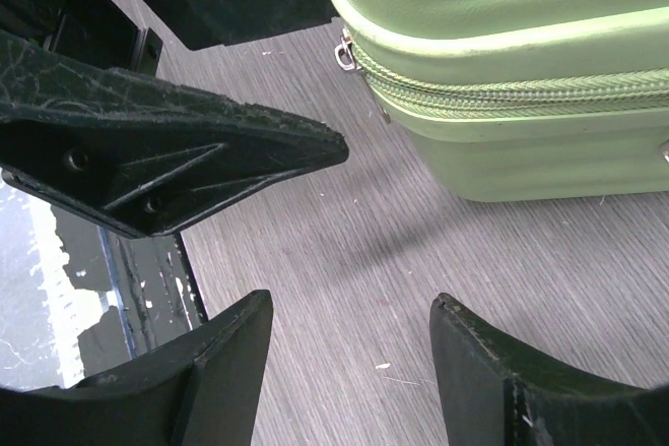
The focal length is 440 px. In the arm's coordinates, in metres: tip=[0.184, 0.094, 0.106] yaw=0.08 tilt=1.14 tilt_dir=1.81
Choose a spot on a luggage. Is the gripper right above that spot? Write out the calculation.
Luggage: pixel (559, 99)
Where the gripper would land: (408, 323)
Gap right in the image ~ 0.067 m
Gap up in the image ~ 0.043 m
Image right, in the arm's axes = (cos(yaw), sin(yaw)) = (cos(0.08), sin(0.08)) = (0.997, 0.080)
Image up, in the arm's axes = (-sin(yaw), cos(yaw)) = (-0.080, 0.997)
Move = gap right * image right + gap up * image up = 0.067 * (0.997, 0.080) + 0.043 * (-0.080, 0.997) = (0.063, 0.048) m
Goal = tip + move = (0.184, 0.094) + (0.063, 0.048) = (0.247, 0.142) m
Length of the move = sqrt(0.063**2 + 0.048**2) = 0.079 m
Lined up (within 0.02 m)? 0.079 >= 0.02, so no
